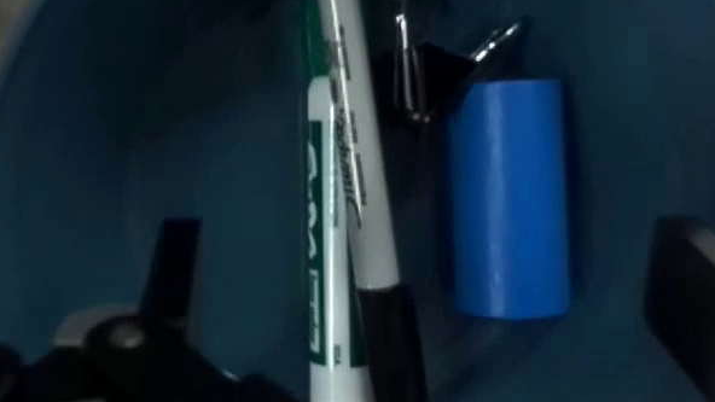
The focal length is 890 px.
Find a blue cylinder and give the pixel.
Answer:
[511, 201]

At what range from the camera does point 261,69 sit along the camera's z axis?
22.7 cm

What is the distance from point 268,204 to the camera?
0.763 ft

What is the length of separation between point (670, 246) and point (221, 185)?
0.119 meters

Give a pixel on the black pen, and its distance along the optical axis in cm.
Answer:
[359, 121], 20.3 cm

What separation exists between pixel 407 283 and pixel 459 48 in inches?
2.33

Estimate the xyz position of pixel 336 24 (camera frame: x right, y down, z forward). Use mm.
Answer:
(-5, -40, 199)

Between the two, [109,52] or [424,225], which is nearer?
[109,52]

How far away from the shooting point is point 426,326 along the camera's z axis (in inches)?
9.09

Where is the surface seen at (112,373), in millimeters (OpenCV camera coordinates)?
(-29, 20, 104)

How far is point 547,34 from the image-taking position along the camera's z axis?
0.216 metres

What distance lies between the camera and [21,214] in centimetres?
18.0

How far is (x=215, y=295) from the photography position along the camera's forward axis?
233mm

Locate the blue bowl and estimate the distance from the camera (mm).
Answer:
[164,97], 217 mm

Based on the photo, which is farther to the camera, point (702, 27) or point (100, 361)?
point (702, 27)

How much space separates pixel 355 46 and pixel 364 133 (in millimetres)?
20

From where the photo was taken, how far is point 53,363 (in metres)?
0.106

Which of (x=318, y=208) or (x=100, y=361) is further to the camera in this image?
(x=318, y=208)

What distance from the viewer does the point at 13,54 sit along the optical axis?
0.537 ft

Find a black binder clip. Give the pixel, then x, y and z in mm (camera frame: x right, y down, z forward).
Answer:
[412,73], at (13, -30, 209)

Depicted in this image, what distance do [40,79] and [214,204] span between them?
2.64 inches
